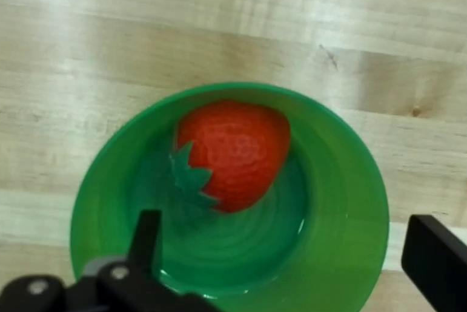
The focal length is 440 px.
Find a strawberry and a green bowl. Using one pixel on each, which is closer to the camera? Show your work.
Strawberry: pixel (232, 135), depth ≈ 17.2 cm
Green bowl: pixel (280, 260), depth ≈ 21.6 cm
Depths: 17.2 < 21.6
Closer to the camera: strawberry
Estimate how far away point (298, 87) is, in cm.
20.0
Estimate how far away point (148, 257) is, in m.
0.124
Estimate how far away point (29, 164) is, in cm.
20.0
